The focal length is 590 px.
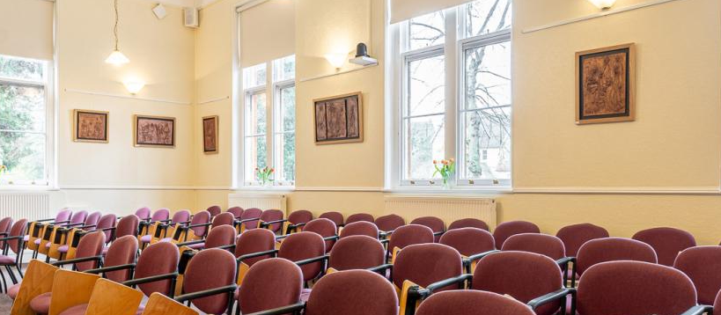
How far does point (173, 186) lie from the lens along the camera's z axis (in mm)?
10172

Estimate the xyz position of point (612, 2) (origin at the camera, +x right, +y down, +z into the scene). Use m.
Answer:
(2.09, -1.28, 5.04)

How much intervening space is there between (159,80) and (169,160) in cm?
136

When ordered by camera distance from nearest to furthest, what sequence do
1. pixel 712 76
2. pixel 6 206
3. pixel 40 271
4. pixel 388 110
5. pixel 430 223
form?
1. pixel 40 271
2. pixel 712 76
3. pixel 430 223
4. pixel 388 110
5. pixel 6 206

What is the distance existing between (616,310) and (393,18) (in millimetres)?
5115

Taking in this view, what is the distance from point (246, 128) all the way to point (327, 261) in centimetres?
572

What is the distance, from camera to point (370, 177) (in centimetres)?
719

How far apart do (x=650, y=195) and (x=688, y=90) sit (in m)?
0.86

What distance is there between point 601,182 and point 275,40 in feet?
17.7

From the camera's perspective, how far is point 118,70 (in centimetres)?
953

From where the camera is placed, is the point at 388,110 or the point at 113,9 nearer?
the point at 388,110

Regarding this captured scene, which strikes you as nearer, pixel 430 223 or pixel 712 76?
pixel 712 76

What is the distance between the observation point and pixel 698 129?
4.57 metres

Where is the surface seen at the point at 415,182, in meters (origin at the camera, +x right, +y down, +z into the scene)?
(0.63, 0.30, 6.90)

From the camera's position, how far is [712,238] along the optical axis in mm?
4496

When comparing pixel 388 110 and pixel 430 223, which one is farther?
pixel 388 110

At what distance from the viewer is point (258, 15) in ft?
30.2

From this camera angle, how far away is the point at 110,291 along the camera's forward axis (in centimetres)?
279

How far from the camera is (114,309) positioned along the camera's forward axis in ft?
9.24

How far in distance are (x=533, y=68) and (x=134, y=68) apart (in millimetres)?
6708

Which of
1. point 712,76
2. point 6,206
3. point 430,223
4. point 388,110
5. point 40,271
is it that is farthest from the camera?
point 6,206

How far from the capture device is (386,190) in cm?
698

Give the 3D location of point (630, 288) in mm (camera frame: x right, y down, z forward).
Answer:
(1163, 567, 2546)
